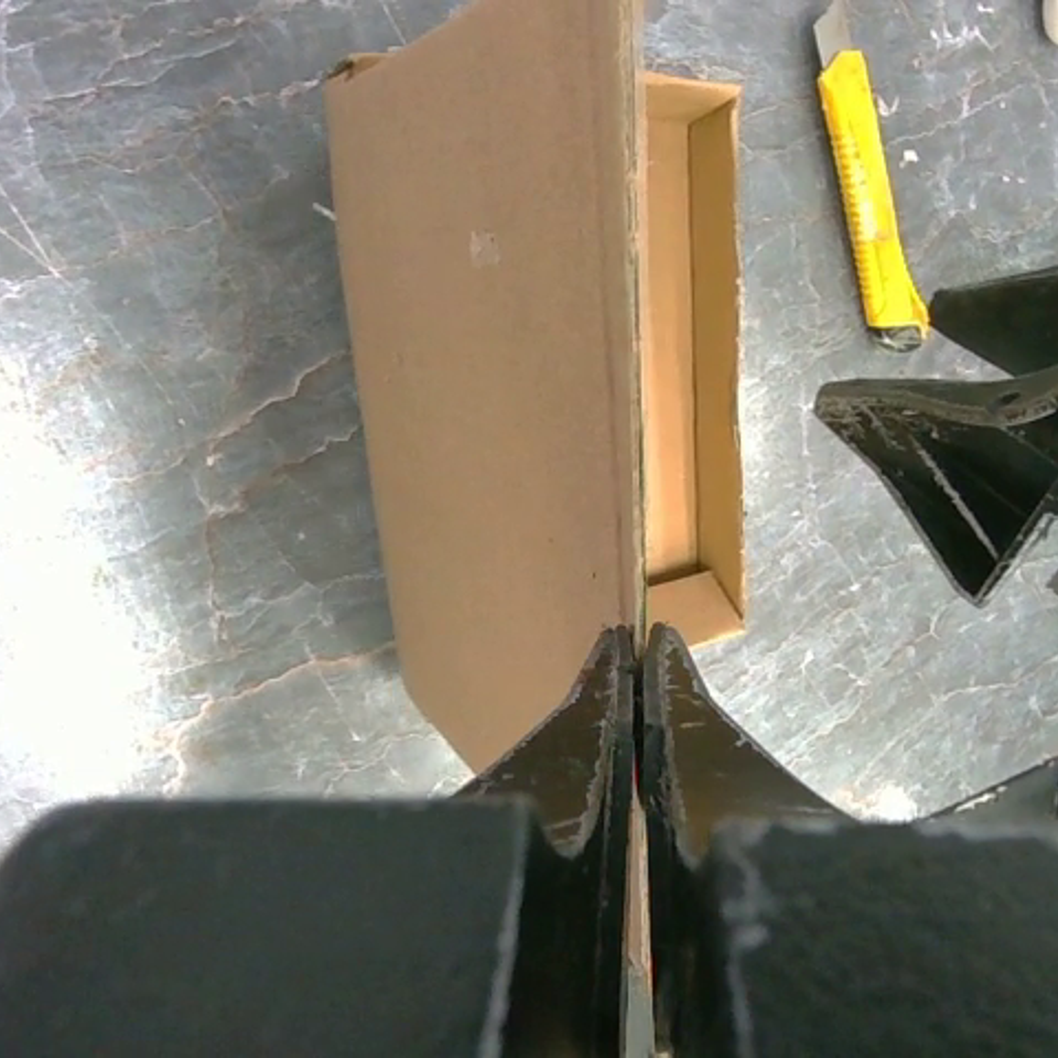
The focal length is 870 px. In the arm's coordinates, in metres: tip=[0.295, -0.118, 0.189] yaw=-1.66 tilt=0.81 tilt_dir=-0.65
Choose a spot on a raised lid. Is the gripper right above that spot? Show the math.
Raised lid: pixel (497, 375)
Going straight down, the gripper lands at: (552, 590)
Gap right in the picture ≈ -0.008 m
Gap up in the picture ≈ 0.044 m
Picture right, in the arm's axes = (cos(yaw), sin(yaw)) = (cos(-1.66), sin(-1.66)) = (-0.089, -0.996)
Picture up, in the arm's axes = (-sin(yaw), cos(yaw)) = (0.996, -0.089)
Move = gap right × picture right + gap up × picture up = -0.008 × (-0.089, -0.996) + 0.044 × (0.996, -0.089) = (0.045, 0.004) m
Target = tip + move = (0.295, -0.118) + (0.045, 0.004) = (0.340, -0.114) m
Length of the move = √(0.045² + 0.004²) = 0.045 m
Lined up (within 0.02 m)? 0.045 ≥ 0.02, so no
